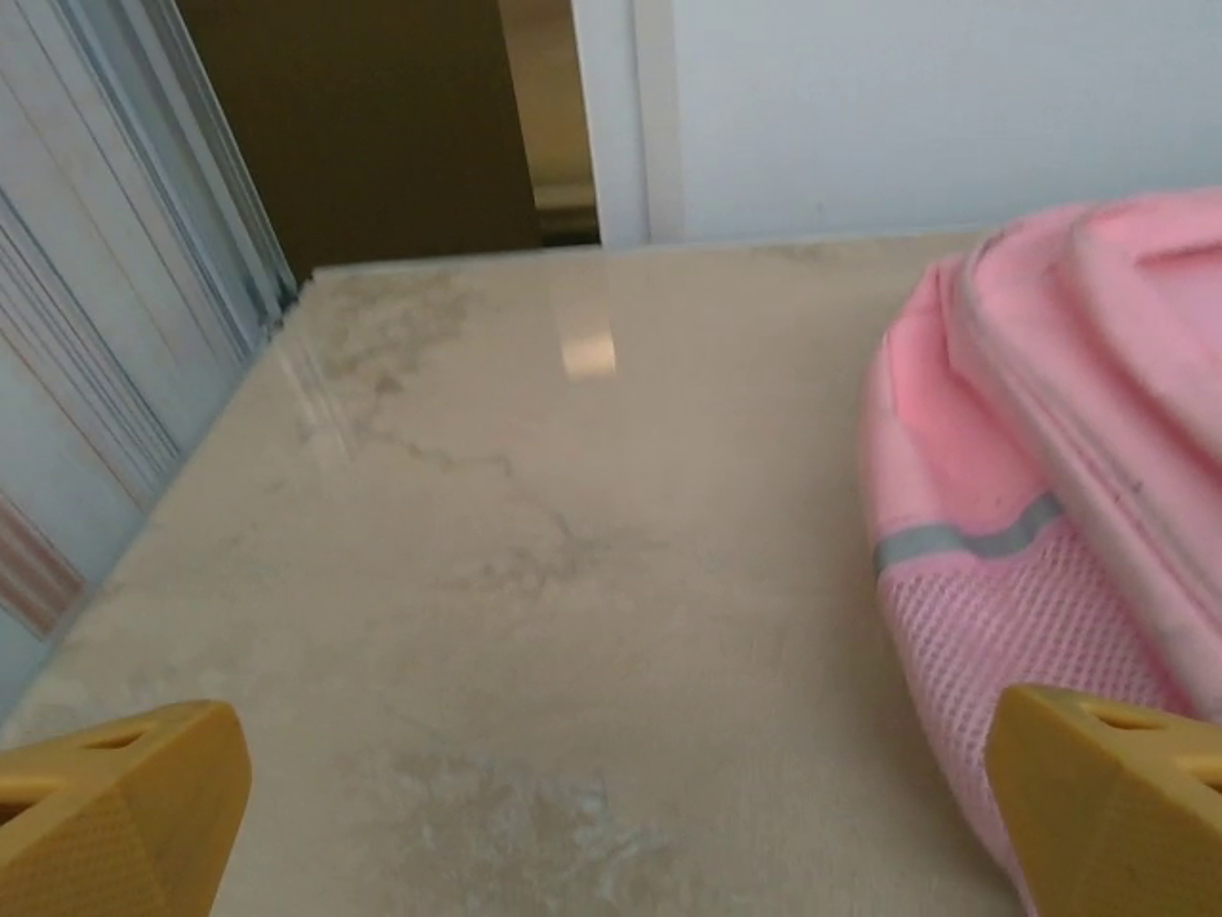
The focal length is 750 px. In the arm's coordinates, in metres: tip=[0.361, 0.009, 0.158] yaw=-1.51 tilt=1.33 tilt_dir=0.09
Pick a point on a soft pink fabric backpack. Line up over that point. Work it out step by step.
Soft pink fabric backpack: pixel (1041, 430)
Spot straight below the gripper: below the picture
Offset right in the picture ≈ 0.113 m
Offset up in the picture ≈ 0.110 m
Picture right, in the arm's axes = (cos(yaw), sin(yaw)) = (cos(-1.51), sin(-1.51)) = (0.061, -0.998)
Picture up, in the arm's axes = (-sin(yaw), cos(yaw)) = (0.998, 0.061)
Move = offset right × picture right + offset up × picture up = 0.113 × (0.061, -0.998) + 0.110 × (0.998, 0.061) = (0.117, -0.106) m
Goal = tip + move = (0.361, 0.009) + (0.117, -0.106) = (0.478, -0.097) m
Length of the move = √(0.117² + (-0.106)²) = 0.158 m
Lined up before moving (within 0.02 m)? 0.158 ≥ 0.02, so no
